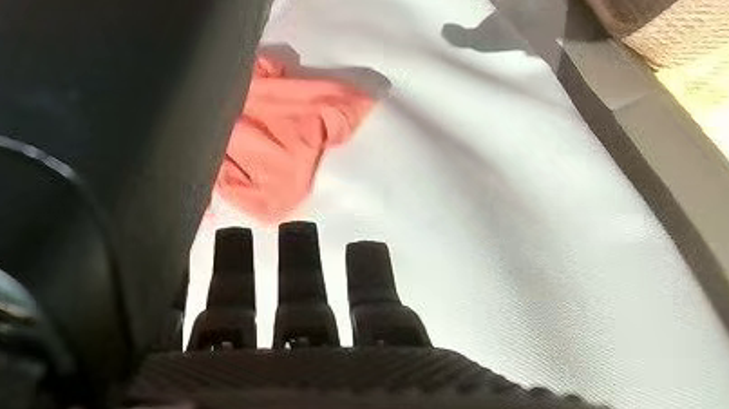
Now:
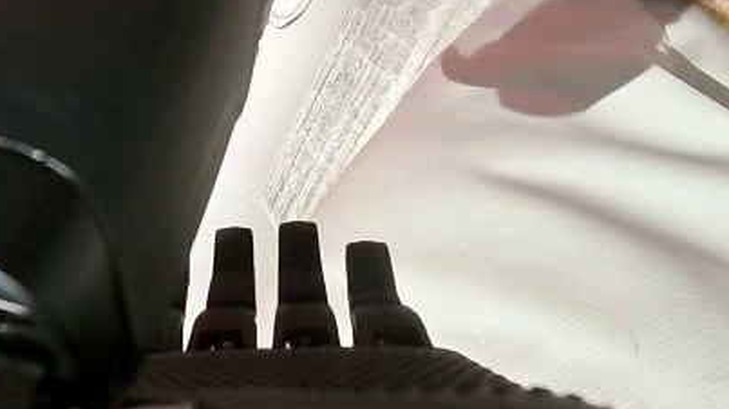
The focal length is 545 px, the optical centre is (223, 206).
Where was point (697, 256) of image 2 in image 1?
[445, 145]
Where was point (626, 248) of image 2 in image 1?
[400, 134]
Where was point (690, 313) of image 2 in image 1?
[422, 183]
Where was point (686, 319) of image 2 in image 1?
[419, 187]
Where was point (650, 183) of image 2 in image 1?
[436, 88]
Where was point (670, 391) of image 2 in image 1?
[391, 233]
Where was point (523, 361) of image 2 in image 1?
[309, 207]
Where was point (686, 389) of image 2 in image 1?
[401, 232]
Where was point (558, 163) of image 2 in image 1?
[379, 64]
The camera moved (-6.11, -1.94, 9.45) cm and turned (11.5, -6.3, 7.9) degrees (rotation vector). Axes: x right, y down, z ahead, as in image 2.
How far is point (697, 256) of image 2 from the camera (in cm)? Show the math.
Match in image 1: (445, 145)
Lens distortion: small
Without the rotation = (445, 145) rotated by (-11.5, 6.3, -7.9) degrees = (513, 219)
Shift in x = 513 - 697 = -184 px
Pixels from centre = 513 - 223 = 290 px
Depth = (focal length · move right - pixels from centre · move ahead) / shift = (545 · (-6.11) - 290 · 9.45) / (-184) = (-3329.95 - 2740.5) / (-184) = -6070.45 / (-184) = 33.0 cm
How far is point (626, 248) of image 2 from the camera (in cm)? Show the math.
Match in image 1: (400, 134)
Lens distortion: small
Without the rotation = (400, 134) rotated by (-11.5, 6.3, -7.9) degrees = (462, 214)
Shift in x = 462 - 626 = -164 px
Pixels from centre = 462 - 223 = 239 px
Depth = (focal length · move right - pixels from centre · move ahead) / shift = (545 · (-6.11) - 239 · 9.45) / (-164) = (-3329.95 - 2258.55) / (-164) = -5588.5 / (-164) = 34.1 cm
